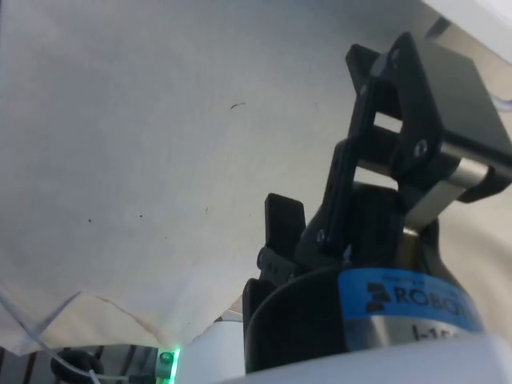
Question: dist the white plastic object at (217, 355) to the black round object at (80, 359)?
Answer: approx. 21.0 cm

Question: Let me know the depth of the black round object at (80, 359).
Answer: approx. 65.8 cm

